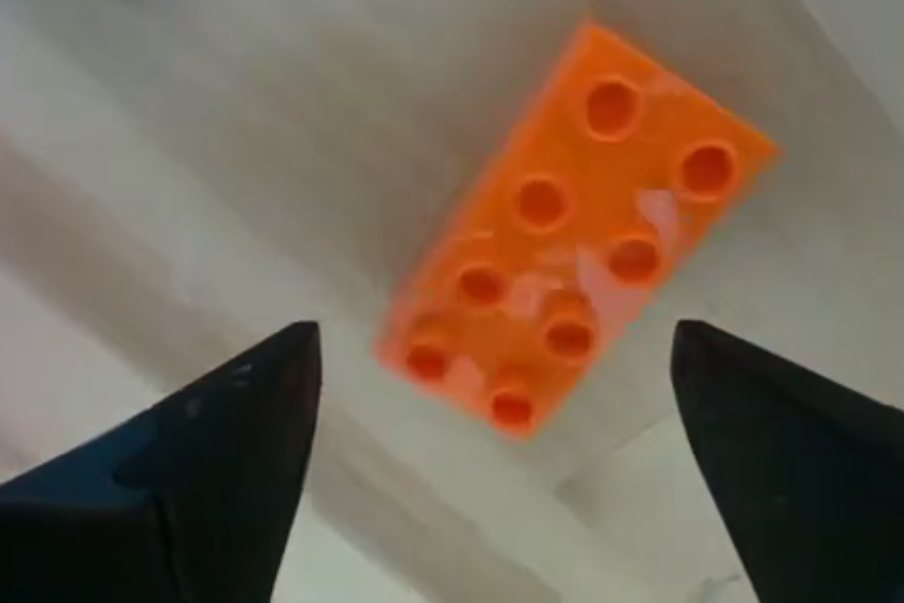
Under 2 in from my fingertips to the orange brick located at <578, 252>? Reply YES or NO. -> YES.
